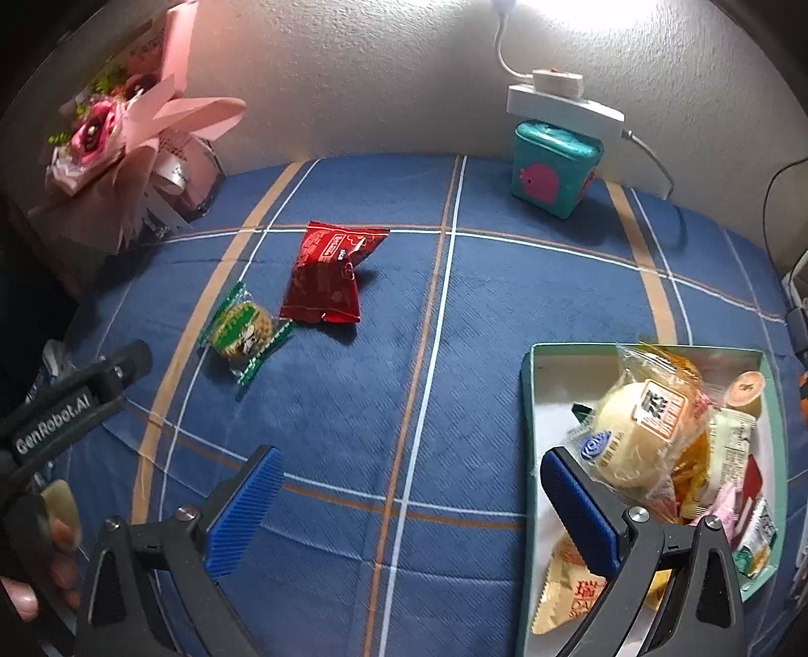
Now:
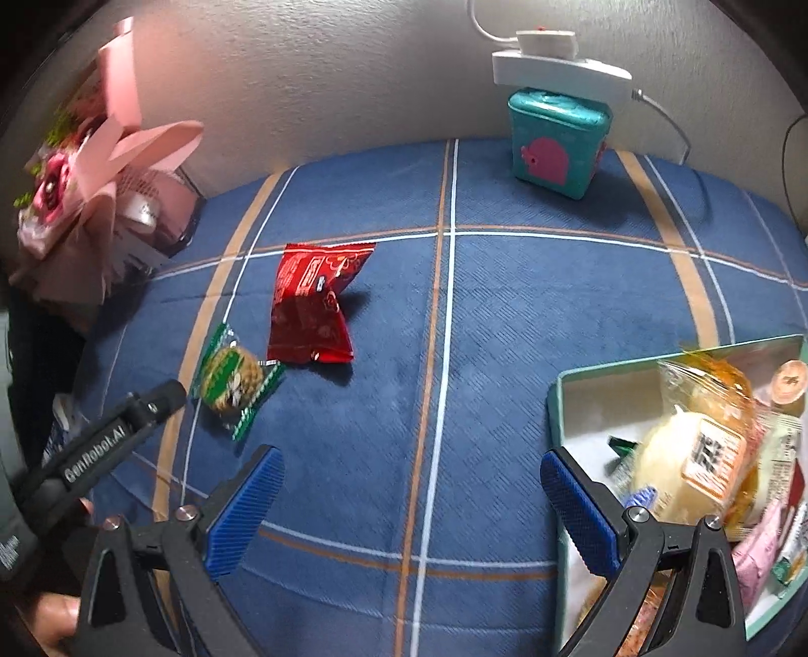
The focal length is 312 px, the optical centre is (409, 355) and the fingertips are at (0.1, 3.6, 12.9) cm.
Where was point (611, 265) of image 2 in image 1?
[586, 274]
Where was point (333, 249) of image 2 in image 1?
[352, 230]
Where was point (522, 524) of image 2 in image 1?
[496, 475]
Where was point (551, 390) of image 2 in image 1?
[524, 361]
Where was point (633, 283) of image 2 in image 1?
[604, 290]
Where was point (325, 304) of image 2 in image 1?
[343, 272]
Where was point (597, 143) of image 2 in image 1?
[586, 172]
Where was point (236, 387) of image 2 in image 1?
[248, 336]
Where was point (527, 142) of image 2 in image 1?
[526, 165]
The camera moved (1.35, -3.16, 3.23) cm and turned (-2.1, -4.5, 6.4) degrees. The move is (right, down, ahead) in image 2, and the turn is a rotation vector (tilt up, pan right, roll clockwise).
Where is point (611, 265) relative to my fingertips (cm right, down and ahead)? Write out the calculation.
In image 1: (586, 274)
Lens distortion: too large to triangulate
Estimated depth ≈ 19.2 cm
Right of the camera ≈ 15.3 cm
Down from the camera ≈ -6.8 cm
From the fingertips = (right, down, depth) - fingertips = (15.3, -6.8, 19.2) - (0.1, 3.6, 12.9) = (15.2, -10.4, 6.3) cm
Would the fingertips close on that exact spot? no
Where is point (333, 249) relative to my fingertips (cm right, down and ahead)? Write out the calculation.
In image 1: (352, 230)
Lens distortion: small
Without the rotation = (352, 230) rotated by (2.1, 4.5, -6.4) degrees = (362, 224)
Disparity in x = 362 - 333 = 29 px
Pixels from centre = 362 - 409 = -47 px
Depth = (focal length × move right - pixels from centre × move ahead) / disparity = (312 × 1.35 - (-47) × 3.23) / 29 = (421.2 - (-151.81)) / 29 = 573.01 / 29 = 19.8 cm
Right of the camera ≈ -5.2 cm
Down from the camera ≈ -7.2 cm
From the fingertips = (right, down, depth) - fingertips = (-5.2, -7.2, 19.8) - (0.1, 3.6, 12.9) = (-5.3, -10.8, 6.9) cm
Would the fingertips close on that exact spot? no
